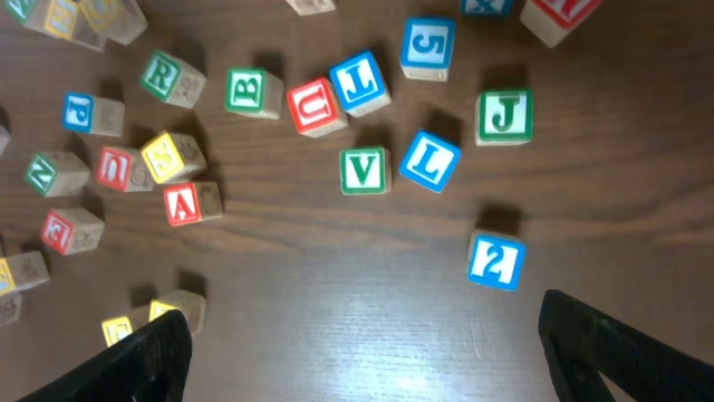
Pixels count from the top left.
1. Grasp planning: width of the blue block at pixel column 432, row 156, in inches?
1.2 in
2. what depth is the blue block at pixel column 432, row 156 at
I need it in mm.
228 mm
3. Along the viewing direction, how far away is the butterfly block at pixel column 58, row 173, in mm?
304 mm
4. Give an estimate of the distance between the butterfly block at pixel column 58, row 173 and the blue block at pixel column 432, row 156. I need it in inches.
12.2 in
